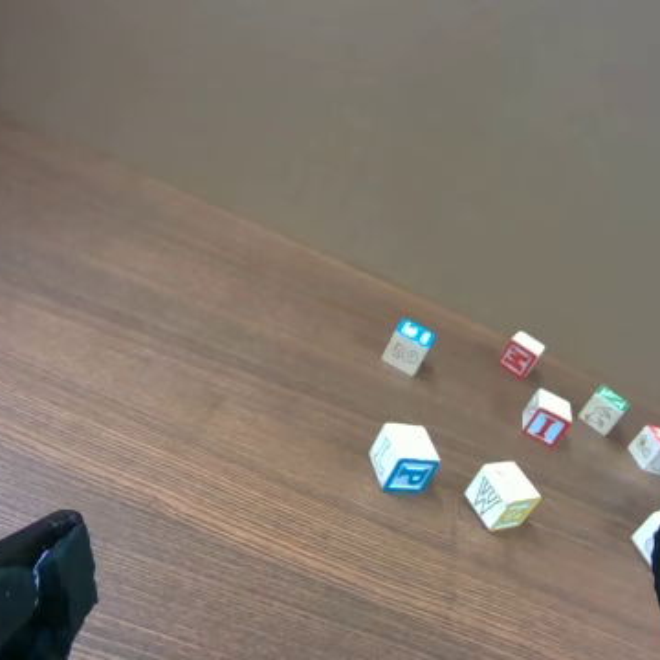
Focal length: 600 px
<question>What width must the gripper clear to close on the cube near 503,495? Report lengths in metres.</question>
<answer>0.039 metres.</answer>
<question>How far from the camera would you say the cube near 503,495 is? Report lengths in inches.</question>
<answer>14.4 inches.</answer>
